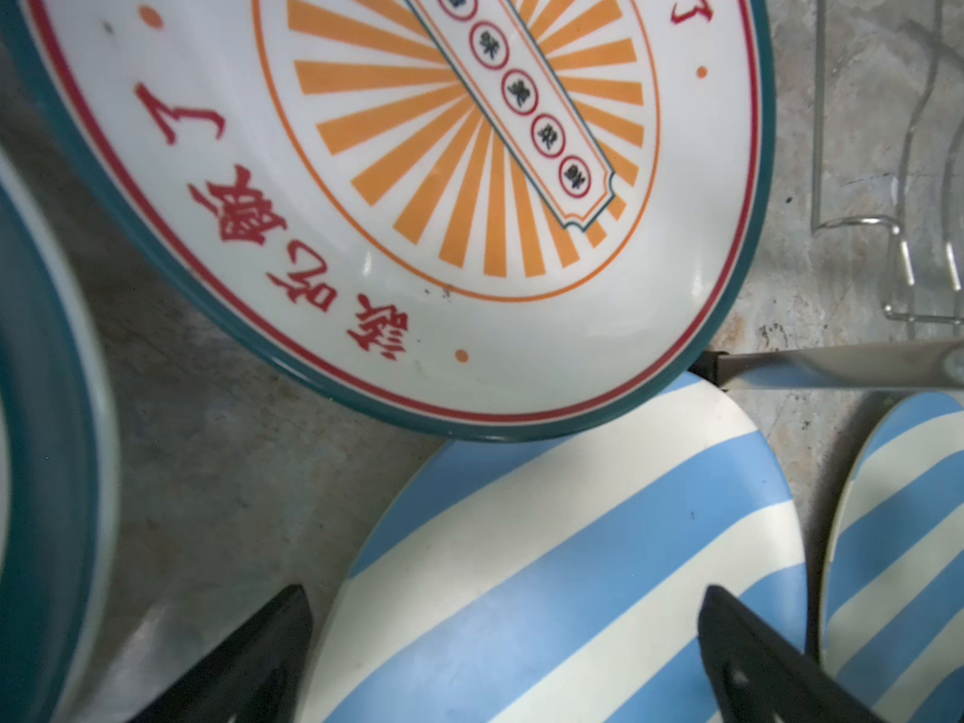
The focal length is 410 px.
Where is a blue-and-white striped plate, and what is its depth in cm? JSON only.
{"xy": [517, 606], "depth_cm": 12.5}
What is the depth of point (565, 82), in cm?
12.9
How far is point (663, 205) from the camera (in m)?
0.140
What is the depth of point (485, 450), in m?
0.118
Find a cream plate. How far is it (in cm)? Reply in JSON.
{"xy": [449, 197], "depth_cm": 11.3}
